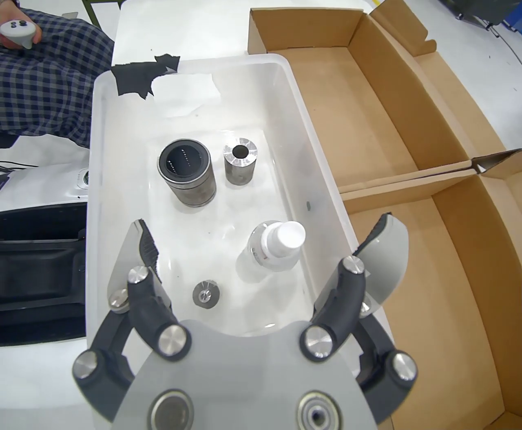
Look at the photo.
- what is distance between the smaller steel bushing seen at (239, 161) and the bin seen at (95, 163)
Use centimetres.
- ~12.7cm
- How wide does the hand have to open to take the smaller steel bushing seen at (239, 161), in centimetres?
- ~3.5cm
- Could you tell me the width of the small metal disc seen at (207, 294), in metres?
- ~0.024m
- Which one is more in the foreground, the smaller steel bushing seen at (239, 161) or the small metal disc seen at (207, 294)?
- the small metal disc
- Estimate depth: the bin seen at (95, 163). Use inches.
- ~5.9in
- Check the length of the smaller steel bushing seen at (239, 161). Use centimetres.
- ~5.9cm
